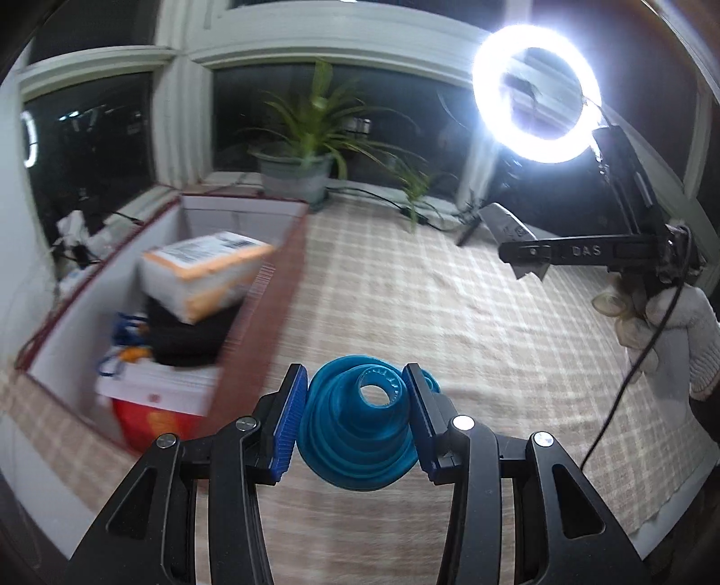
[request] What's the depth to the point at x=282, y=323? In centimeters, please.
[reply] 28.5 centimeters
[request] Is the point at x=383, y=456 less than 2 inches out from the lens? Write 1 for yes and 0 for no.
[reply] 0
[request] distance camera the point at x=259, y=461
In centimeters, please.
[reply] 6.4 centimeters
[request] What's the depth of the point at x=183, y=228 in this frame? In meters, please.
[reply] 0.330 meters
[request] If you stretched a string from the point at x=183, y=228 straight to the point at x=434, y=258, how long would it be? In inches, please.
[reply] 15.6 inches
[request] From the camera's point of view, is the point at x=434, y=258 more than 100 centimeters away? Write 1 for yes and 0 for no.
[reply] 0
